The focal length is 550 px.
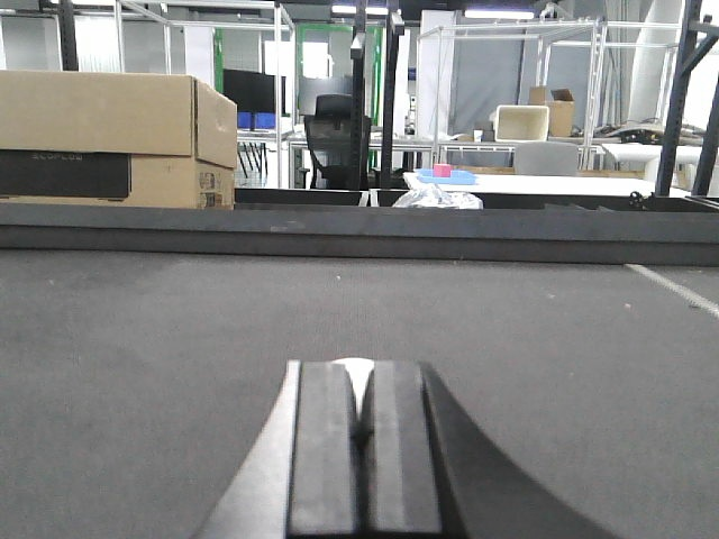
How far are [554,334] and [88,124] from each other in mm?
800

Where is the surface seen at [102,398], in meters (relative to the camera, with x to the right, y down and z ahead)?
(-0.234, 0.134, 0.512)

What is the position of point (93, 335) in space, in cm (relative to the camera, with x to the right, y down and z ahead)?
(-30.7, 9.7, 64.9)

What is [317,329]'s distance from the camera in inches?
26.78

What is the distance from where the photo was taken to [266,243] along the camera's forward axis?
1.006m

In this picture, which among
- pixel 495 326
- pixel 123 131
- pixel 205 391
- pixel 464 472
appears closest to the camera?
pixel 464 472

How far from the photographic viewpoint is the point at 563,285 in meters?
0.873

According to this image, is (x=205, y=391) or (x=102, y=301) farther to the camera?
(x=102, y=301)

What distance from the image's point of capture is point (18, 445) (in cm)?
43.7

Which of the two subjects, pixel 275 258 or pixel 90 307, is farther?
pixel 275 258

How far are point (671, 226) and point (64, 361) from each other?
98.1 centimetres

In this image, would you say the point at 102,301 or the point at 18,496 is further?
the point at 102,301

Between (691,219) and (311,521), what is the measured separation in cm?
110.8

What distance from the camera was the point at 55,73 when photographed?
0.916 meters

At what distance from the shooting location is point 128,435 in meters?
0.455

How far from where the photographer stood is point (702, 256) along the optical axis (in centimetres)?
101.8

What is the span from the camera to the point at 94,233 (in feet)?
3.289

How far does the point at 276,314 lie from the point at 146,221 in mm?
424

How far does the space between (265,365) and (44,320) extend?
0.308 meters

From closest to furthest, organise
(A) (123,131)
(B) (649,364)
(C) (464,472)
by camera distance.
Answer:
(C) (464,472), (B) (649,364), (A) (123,131)

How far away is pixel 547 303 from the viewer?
0.788 meters

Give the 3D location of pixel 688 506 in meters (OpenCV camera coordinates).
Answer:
(0.223, 0.174, 0.379)

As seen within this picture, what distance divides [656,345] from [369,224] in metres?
0.508
